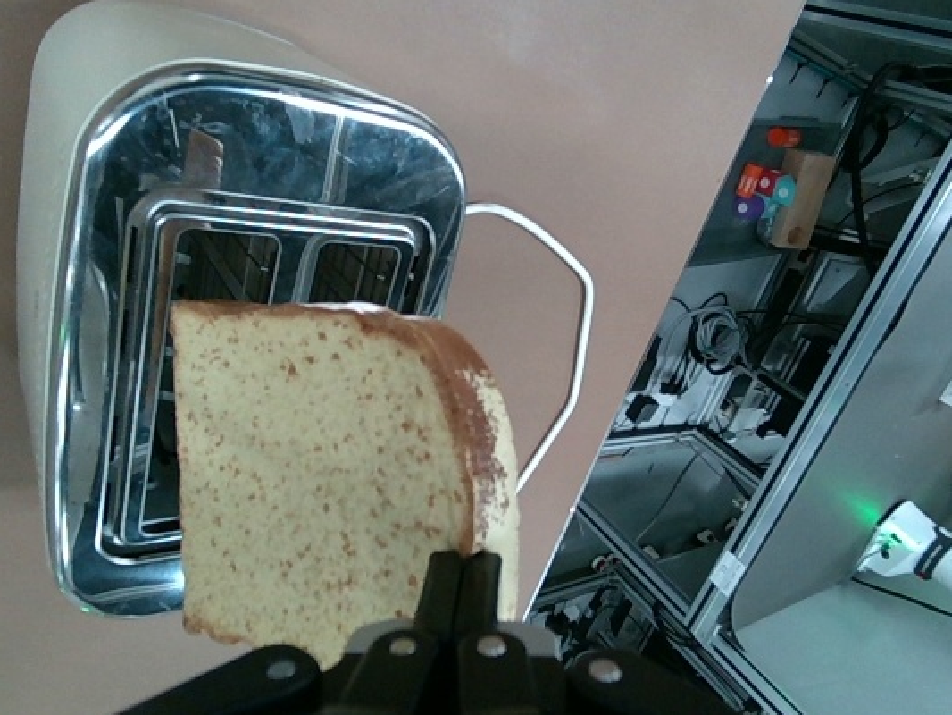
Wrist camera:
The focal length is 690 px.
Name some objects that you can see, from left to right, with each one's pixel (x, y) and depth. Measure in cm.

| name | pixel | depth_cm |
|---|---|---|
| silver toaster | [172, 154] | 22.3 |
| brown wooden box | [792, 227] | 176.0 |

